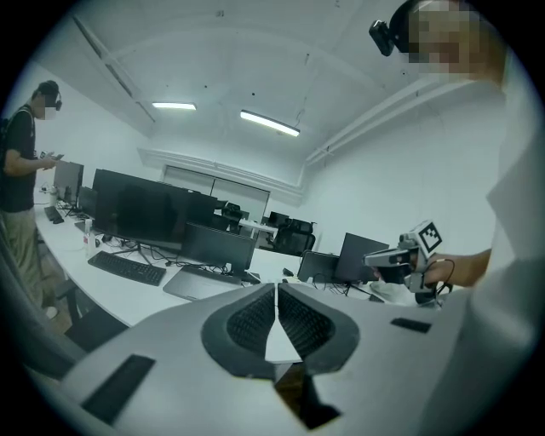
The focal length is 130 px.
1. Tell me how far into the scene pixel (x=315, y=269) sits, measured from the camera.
Roughly 933 millimeters from the viewpoint.
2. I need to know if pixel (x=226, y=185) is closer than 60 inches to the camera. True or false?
False
